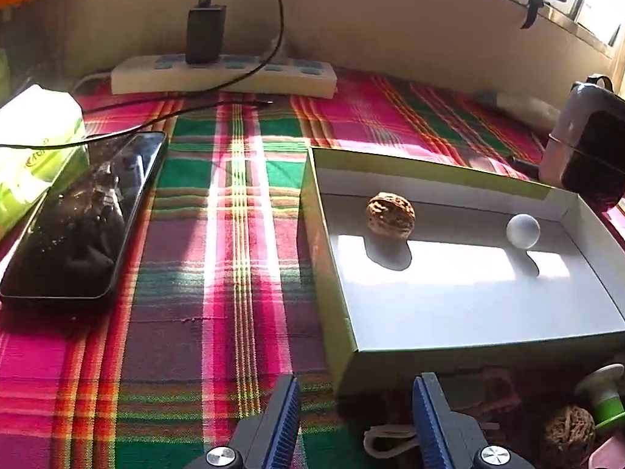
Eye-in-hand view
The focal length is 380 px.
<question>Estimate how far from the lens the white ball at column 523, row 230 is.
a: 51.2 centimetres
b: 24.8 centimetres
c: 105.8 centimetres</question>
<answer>b: 24.8 centimetres</answer>
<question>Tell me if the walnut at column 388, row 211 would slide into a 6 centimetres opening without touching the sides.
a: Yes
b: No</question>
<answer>a: Yes</answer>
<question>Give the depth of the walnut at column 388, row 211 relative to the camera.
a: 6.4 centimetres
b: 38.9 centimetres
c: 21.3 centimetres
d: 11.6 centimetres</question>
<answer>c: 21.3 centimetres</answer>
